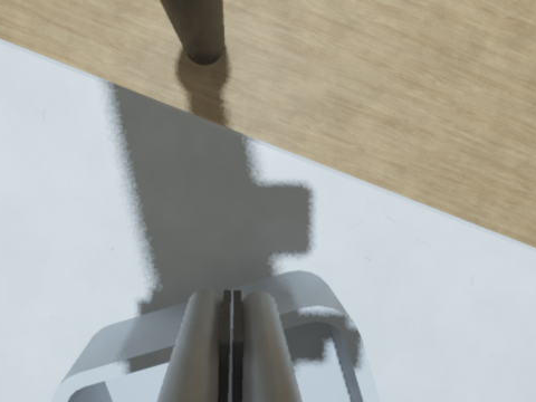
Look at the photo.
Query: For the next grasp on the spot at pixel (149, 103), shift left or shift right?
a. left
b. right
Result: a
Query: What's the along-axis gap between the gripper tips and the spot at pixel (479, 348)?
a. 4.9 centimetres
b. 10.3 centimetres
c. 21.8 centimetres
Result: b
Query: Sideways, where's the spot at pixel (479, 348) compared to the fingertips?
a. 13.4 centimetres to the left
b. 13.4 centimetres to the right
Result: b
Query: How far must the arm move sideways so the gripper is aligned with the spot at pixel (321, 251)?
a. 4.7 centimetres to the left
b. 4.7 centimetres to the right
Result: b
